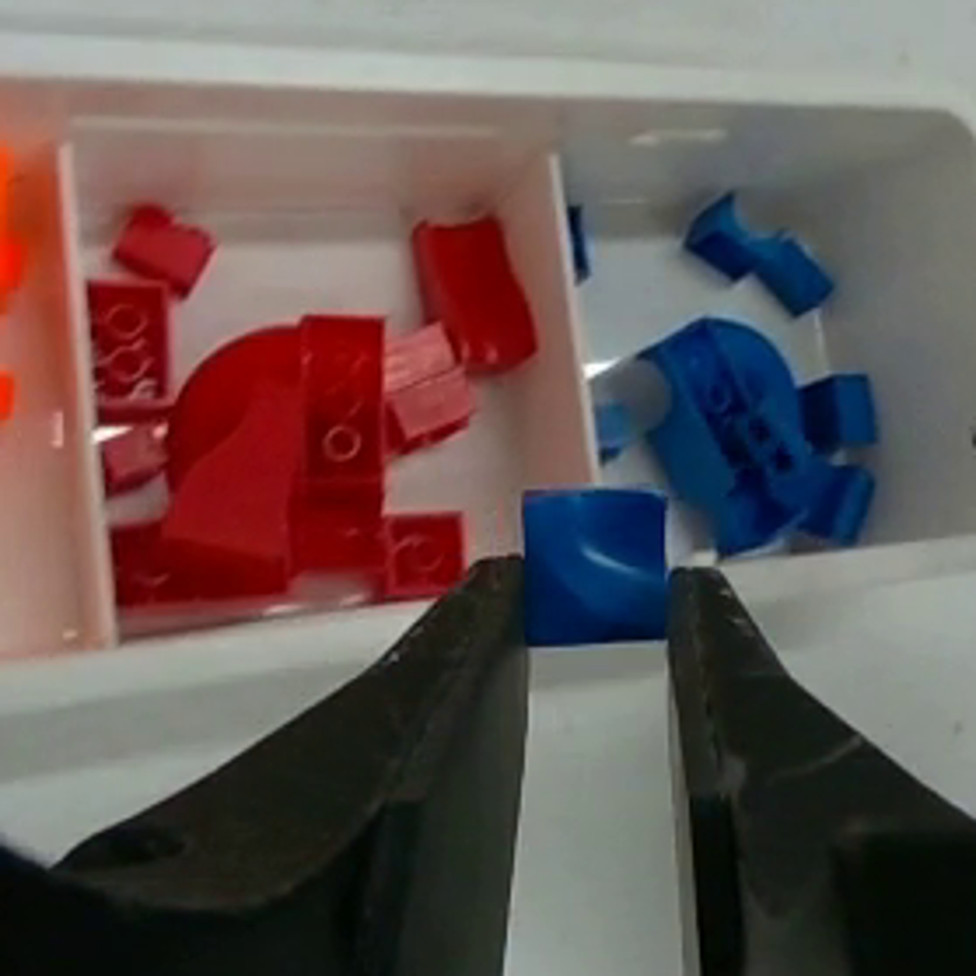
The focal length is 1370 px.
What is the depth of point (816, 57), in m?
0.343
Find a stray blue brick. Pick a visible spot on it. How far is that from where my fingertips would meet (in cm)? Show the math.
Where the fingertips would meet: at (619, 596), depth ≈ 14.9 cm
Stray blue brick: at (599, 575), depth ≈ 14.8 cm
Ahead = object depth - fingertip depth = 14.8 - 14.9 = -0.1 cm
Right of the fingertips ≈ -0.2 cm
Down from the fingertips ≈ -0.2 cm
Total distance = √(ahead² + right² + down²) = √((-0.1)² + (-0.2)² + (-0.2)²) = 0.3 cm
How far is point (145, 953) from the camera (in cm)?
4.4
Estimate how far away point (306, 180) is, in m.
0.257
